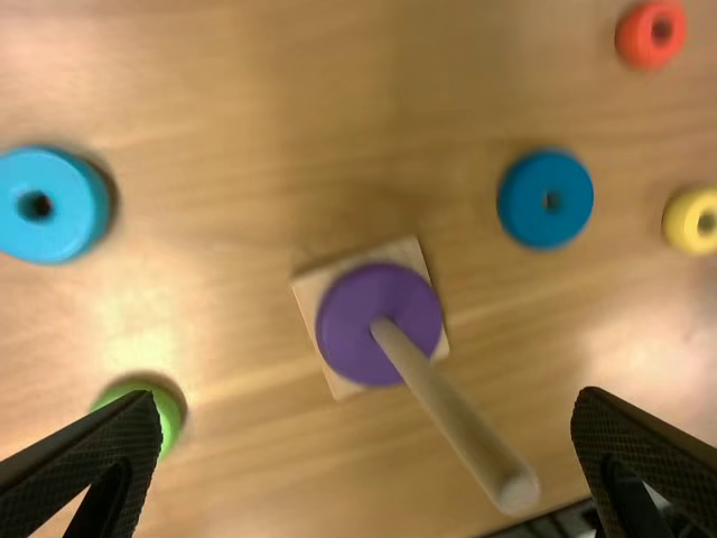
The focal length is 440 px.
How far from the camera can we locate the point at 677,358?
0.363 m

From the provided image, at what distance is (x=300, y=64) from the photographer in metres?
0.261

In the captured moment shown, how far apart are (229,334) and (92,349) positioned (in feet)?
0.265

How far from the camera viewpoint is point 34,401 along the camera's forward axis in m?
0.262

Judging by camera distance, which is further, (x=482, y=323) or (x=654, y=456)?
(x=482, y=323)

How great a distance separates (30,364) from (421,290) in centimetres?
23.7

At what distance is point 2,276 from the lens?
0.811ft

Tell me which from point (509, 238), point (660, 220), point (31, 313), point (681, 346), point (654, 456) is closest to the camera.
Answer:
point (654, 456)

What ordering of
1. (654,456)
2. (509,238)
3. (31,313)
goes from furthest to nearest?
(509,238) > (31,313) > (654,456)

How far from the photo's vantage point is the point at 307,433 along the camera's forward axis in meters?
0.303

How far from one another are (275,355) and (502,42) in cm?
25.4

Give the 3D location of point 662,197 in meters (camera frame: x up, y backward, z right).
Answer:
(0.053, -0.332, 0.230)

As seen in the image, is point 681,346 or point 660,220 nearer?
point 660,220

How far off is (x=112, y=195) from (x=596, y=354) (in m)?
0.360

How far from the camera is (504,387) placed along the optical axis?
0.331m

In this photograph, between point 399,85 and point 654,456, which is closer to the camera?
point 654,456

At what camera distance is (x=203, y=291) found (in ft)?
0.894

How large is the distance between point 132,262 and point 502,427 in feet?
0.940

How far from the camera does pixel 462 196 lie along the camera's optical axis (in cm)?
29.8

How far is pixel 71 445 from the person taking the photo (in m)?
0.064

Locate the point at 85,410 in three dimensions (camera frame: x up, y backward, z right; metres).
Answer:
(-0.089, -0.270, -0.172)

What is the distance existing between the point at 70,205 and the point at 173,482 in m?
0.188

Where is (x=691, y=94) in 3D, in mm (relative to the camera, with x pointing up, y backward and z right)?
(128, -321, 244)
